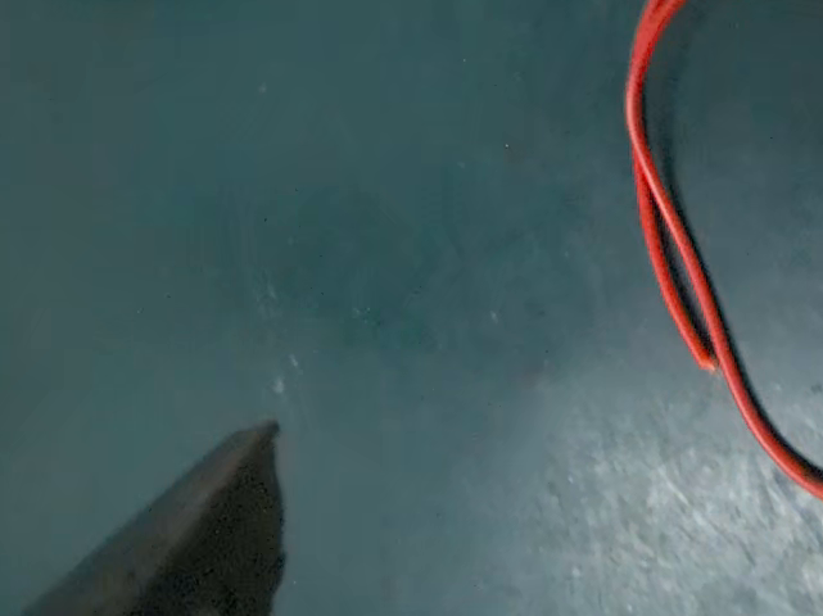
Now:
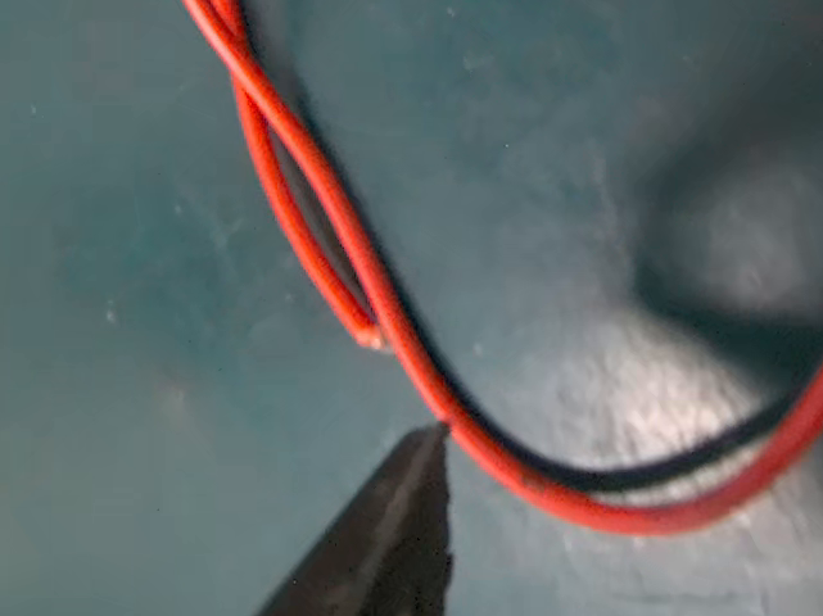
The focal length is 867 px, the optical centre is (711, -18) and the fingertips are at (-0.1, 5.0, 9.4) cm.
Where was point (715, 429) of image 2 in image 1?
out of view
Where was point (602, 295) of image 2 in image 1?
out of view
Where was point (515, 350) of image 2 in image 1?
[807, 391]
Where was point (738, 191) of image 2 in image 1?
out of view
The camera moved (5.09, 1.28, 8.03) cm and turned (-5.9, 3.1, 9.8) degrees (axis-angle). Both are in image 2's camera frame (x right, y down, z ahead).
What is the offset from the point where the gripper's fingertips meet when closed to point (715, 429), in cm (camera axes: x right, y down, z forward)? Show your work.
In image 1: out of view, so can't triangulate
Depth by eye ≈ 11.1 cm
Right of the camera ≈ 0.1 cm
Down from the camera ≈ 5.4 cm
From the fingertips = (right, down, depth) − fingertips = (0.1, 5.4, 11.1) − (-0.1, 5.0, 9.4) = (0.2, 0.4, 1.7) cm
Between the fingers? maybe
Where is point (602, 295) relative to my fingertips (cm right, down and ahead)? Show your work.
In image 1: out of view, so can't triangulate
Depth by eye ≈ 11.6 cm
Right of the camera ≈ -1.5 cm
Down from the camera ≈ 3.9 cm
From the fingertips = (right, down, depth) − fingertips = (-1.5, 3.9, 11.6) − (-0.1, 5.0, 9.4) = (-1.4, -1.1, 2.2) cm
Between the fingers? no
